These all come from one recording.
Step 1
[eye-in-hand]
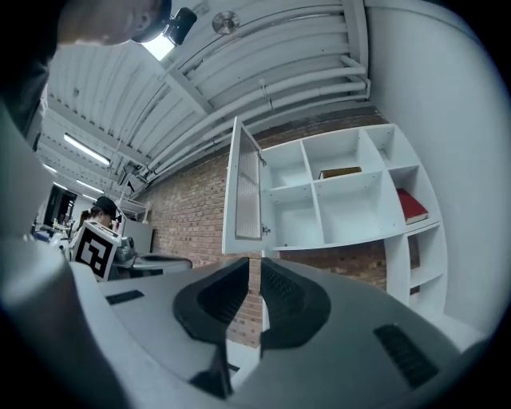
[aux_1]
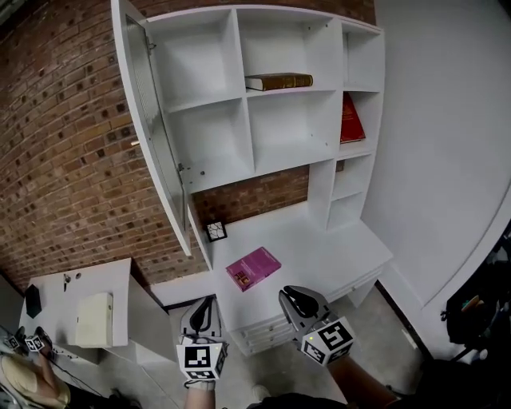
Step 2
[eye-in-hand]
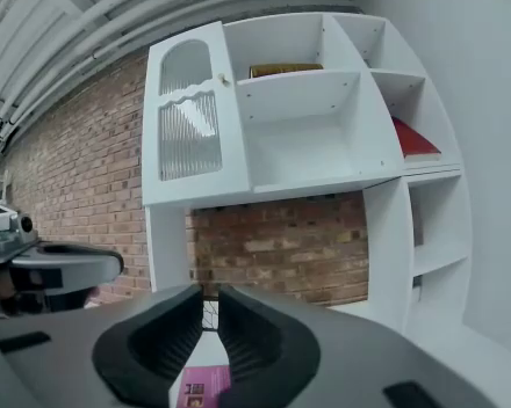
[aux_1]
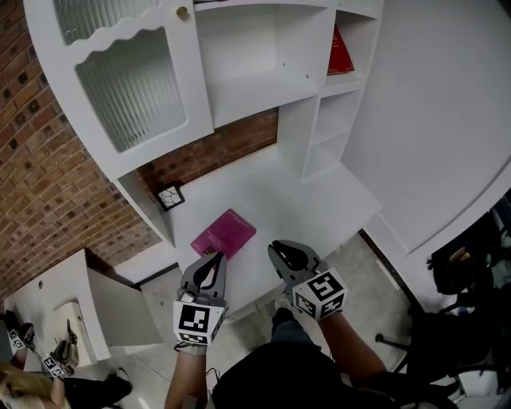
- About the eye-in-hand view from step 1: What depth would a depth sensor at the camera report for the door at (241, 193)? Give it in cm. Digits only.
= 47.7
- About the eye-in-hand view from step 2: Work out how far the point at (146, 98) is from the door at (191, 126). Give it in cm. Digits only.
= 21.2
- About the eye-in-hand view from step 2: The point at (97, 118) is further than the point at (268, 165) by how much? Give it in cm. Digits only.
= 13.8
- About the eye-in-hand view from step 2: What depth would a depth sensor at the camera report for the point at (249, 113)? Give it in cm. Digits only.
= 60.0
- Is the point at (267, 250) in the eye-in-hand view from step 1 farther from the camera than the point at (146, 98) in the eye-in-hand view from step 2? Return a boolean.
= True
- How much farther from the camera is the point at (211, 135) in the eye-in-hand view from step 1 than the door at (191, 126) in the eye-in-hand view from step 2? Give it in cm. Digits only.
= 88.1
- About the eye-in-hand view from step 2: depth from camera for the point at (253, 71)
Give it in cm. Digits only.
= 43.9
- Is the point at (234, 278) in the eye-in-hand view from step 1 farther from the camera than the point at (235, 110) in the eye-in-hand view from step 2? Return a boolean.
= False
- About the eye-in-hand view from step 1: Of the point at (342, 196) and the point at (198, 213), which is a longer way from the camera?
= point at (198, 213)
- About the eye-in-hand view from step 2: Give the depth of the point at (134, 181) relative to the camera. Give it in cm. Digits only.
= 75.7
